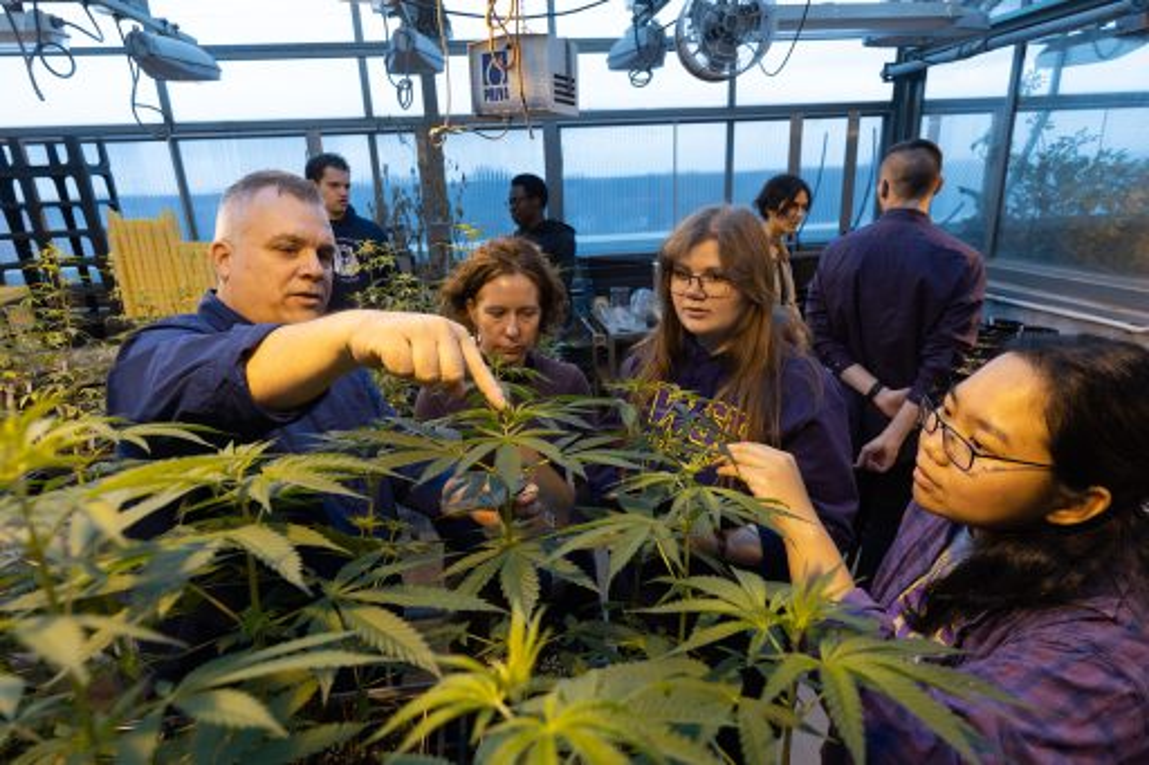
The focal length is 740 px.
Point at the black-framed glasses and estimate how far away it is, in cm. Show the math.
Pixel: (961, 443)
Opposite edges: (918, 418), (1051, 469)
Apparent size = √((1051 - 918)² + (469 - 418)²) = 142 px
Real size ≈ 15.7 cm
Depth = focal length · real size / apparent size = 740 · 15.7 / 142 = 81.8 cm
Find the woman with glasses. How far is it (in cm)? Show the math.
Pixel: (741, 373)
Opposite edges: (683, 225), (844, 548)
Apparent size = √((844 - 683)² + (548 - 225)²) = 361 px
Real size ≈ 61.4 cm
Depth = focal length · real size / apparent size = 740 · 61.4 / 361 = 125.9 cm
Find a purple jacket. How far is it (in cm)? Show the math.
Pixel: (797, 438)
Opposite edges: (692, 342), (851, 537)
Apparent size = √((851 - 692)² + (537 - 342)²) = 252 px
Real size ≈ 39.1 cm
Depth = focal length · real size / apparent size = 740 · 39.1 / 252 = 114.8 cm
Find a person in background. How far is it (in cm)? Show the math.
Pixel: (896, 328)
Opposite edges: (869, 575), (914, 140)
Apparent size = √((914 - 869)² + (575 - 140)²) = 437 px
Real size ≈ 109.5 cm
Depth = focal length · real size / apparent size = 740 · 109.5 / 437 = 185.4 cm
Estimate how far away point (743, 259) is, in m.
1.247
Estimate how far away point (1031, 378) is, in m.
0.780
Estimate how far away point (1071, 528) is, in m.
0.780
